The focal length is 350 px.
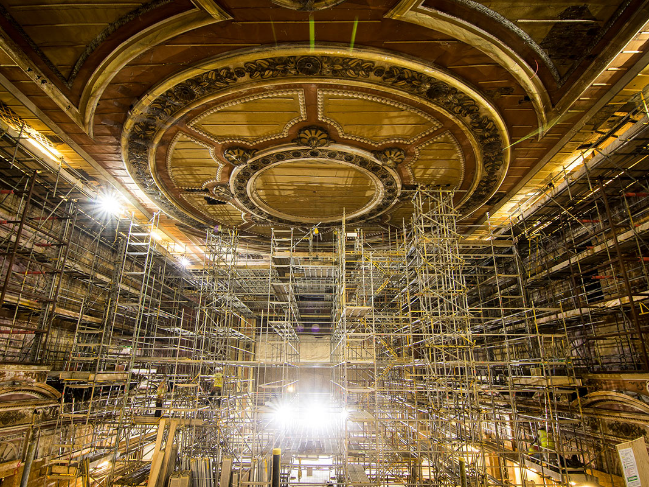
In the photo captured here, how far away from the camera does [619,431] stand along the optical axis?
7915 millimetres

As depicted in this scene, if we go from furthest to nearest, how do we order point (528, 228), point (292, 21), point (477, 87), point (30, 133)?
point (528, 228) → point (30, 133) → point (477, 87) → point (292, 21)

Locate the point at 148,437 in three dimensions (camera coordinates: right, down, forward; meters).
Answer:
(-6.61, 7.27, 13.11)

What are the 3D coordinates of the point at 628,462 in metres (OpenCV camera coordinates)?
(1.95, 1.40, 2.34)

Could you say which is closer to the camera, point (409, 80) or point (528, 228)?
point (409, 80)

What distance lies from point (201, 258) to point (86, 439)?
30.0 ft

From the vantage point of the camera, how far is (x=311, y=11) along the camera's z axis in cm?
553

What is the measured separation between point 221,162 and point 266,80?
3.12 metres

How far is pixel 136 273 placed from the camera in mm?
9770

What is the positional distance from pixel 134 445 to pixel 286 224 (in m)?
8.89

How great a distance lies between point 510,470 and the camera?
11.9 meters

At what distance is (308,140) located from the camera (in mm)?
8437

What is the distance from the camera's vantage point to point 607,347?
32.2 feet

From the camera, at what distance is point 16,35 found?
5.83 metres

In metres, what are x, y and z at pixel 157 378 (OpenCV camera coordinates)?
(-6.32, 5.10, 13.23)

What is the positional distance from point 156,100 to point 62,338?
8.49 metres

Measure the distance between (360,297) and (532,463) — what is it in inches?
280

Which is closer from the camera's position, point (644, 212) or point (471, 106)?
point (471, 106)

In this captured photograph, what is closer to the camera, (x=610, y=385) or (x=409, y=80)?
(x=409, y=80)

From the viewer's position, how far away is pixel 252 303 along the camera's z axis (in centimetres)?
1729

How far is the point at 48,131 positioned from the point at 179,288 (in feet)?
32.2

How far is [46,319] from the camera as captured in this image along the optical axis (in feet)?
32.0

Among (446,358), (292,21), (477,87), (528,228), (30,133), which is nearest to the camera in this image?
(292,21)
